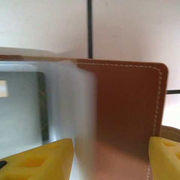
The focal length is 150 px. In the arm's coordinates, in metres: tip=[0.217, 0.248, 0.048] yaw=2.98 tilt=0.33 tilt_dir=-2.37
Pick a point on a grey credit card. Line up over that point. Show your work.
Grey credit card: pixel (14, 113)
Going straight down, the gripper lands at: (109, 141)
Offset right in the picture ≈ -0.067 m
Offset up in the picture ≈ 0.015 m
Picture right, in the arm's axes = (cos(yaw), sin(yaw)) = (cos(2.98), sin(2.98)) = (-0.987, 0.161)
Picture up, in the arm's axes = (-sin(yaw), cos(yaw)) = (-0.161, -0.987)
Move = offset right * picture right + offset up * picture up = -0.067 * (-0.987, 0.161) + 0.015 * (-0.161, -0.987) = (0.064, -0.026) m
Goal = tip + move = (0.217, 0.248) + (0.064, -0.026) = (0.281, 0.222) m
Distance to move = sqrt(0.064^2 + (-0.026)^2) = 0.069 m
Lined up to begin with (within 0.02 m)? 0.069 >= 0.02, so no
